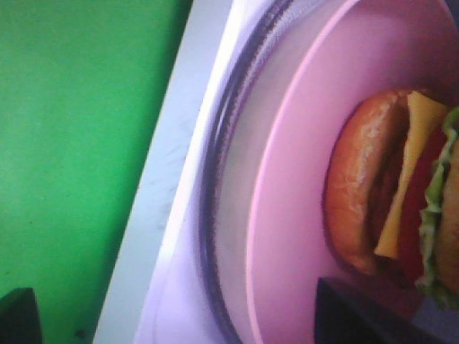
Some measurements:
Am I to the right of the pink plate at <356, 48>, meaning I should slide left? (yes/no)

no

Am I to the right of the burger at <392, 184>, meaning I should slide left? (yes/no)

no

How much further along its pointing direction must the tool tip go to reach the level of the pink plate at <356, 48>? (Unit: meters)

approx. 0.135 m

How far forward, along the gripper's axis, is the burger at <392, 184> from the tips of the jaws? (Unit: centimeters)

approx. 9.8 cm

